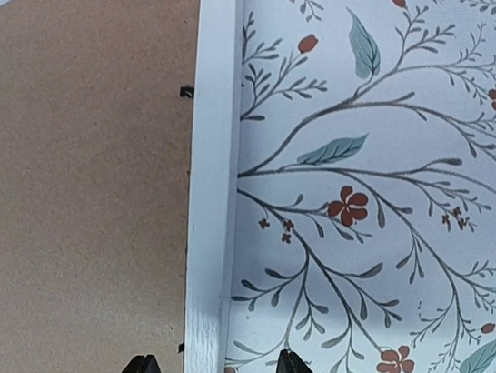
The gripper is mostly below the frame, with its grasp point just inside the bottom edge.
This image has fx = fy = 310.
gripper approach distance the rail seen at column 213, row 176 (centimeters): 4.5
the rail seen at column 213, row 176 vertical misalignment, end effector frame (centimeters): 5.0 up
